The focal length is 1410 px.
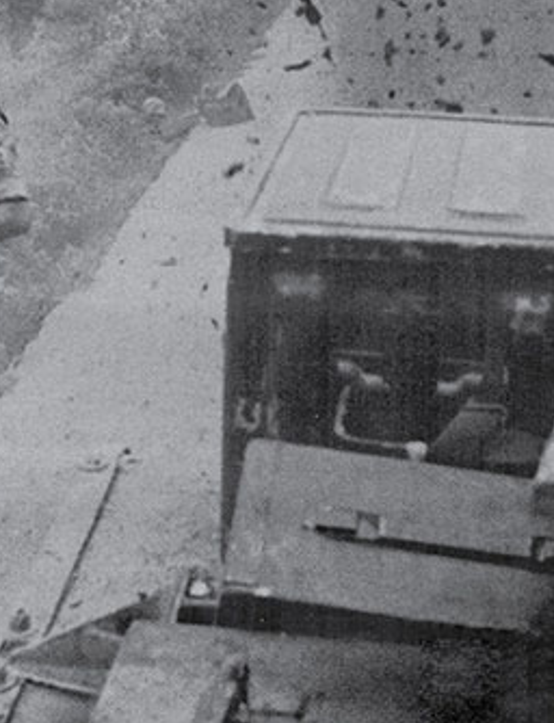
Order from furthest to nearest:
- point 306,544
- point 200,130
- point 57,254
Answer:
point 200,130 > point 57,254 > point 306,544

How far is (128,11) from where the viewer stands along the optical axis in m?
18.3

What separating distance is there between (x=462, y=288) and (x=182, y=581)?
193cm

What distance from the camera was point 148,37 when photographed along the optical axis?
16.4 m

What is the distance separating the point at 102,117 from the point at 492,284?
29.4 feet

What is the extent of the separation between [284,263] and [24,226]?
3.31 feet

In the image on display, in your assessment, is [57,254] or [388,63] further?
[388,63]

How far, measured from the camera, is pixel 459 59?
57.1 feet

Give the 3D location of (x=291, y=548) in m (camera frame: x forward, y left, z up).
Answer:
(3.62, -0.03, -0.47)

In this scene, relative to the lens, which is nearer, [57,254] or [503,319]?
[503,319]

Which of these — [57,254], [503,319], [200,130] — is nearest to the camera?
[503,319]

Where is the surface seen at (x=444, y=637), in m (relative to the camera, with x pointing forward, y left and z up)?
(3.26, -0.38, -0.62)

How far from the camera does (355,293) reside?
538 cm

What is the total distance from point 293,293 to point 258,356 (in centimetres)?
32

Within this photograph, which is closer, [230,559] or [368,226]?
[230,559]

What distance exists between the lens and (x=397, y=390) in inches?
217

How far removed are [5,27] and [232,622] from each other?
1437 cm

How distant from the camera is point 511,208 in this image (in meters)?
5.47

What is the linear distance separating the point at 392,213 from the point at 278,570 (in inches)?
89.0

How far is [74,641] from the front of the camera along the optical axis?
4.23 metres

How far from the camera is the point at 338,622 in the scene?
3.31m

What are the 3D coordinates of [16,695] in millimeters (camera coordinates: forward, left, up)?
(4791, 877, -1118)

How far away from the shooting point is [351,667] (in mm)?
3209
